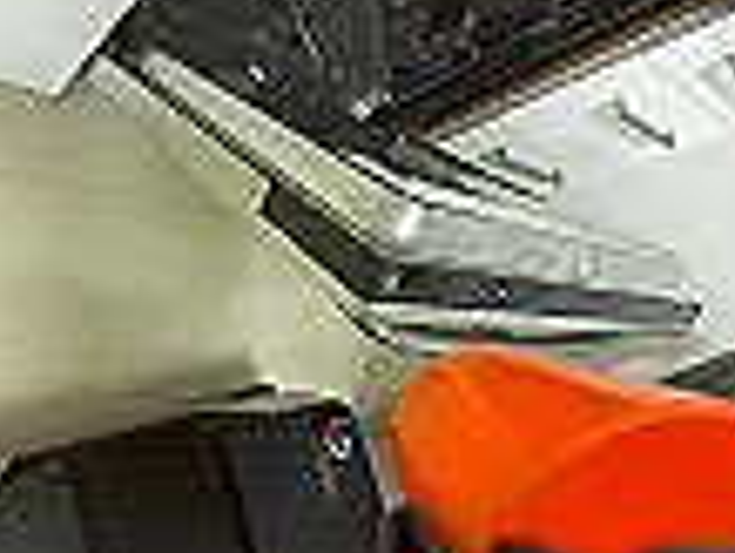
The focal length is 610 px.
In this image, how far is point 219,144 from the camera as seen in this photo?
0.54 meters

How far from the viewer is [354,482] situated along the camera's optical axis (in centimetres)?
85.6

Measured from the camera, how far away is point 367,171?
1.486 feet

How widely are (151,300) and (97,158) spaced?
0.25 metres

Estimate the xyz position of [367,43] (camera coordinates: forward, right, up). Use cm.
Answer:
(123.4, -0.1, 47.1)

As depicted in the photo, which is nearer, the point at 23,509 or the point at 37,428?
the point at 23,509

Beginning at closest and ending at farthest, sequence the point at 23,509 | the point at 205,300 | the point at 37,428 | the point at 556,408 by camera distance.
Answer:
the point at 556,408
the point at 23,509
the point at 37,428
the point at 205,300

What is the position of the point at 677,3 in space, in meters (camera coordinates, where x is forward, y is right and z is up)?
(0.871, 0.425, 0.377)

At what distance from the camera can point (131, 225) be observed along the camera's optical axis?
3.284 feet

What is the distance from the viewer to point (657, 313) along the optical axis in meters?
0.75

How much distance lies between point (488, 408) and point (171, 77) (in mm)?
640

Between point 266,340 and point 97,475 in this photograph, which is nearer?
point 97,475

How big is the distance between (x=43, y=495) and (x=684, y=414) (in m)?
0.62

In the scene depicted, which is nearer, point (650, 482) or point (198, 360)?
point (650, 482)

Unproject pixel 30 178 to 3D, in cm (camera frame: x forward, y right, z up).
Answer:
(89.8, -51.5, 15.0)

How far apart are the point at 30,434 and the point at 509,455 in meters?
0.88

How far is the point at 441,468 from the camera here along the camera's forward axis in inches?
5.71

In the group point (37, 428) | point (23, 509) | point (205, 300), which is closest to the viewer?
point (23, 509)

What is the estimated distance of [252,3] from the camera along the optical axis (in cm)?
108.5

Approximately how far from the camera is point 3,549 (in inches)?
21.58

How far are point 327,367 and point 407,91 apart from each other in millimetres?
572

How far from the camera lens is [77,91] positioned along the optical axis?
3.216ft

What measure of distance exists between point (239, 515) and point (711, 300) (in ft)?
3.31
